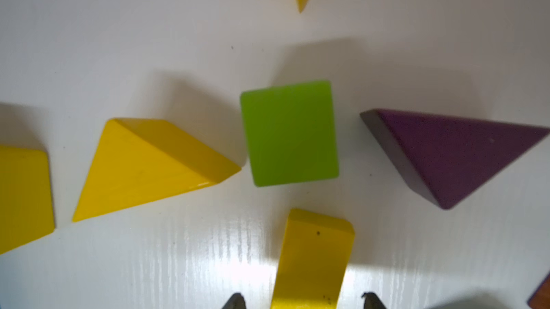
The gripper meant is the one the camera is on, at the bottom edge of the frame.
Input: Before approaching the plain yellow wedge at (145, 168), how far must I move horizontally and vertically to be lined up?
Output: left by 5.8 cm, then up by 5.3 cm
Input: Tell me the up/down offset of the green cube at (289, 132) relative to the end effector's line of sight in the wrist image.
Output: up by 6.5 cm
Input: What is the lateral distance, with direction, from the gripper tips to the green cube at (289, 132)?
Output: left by 0.5 cm
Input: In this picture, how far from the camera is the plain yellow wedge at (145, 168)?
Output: 8.5 cm
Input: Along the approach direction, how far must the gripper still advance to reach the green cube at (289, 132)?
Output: 1.6 cm
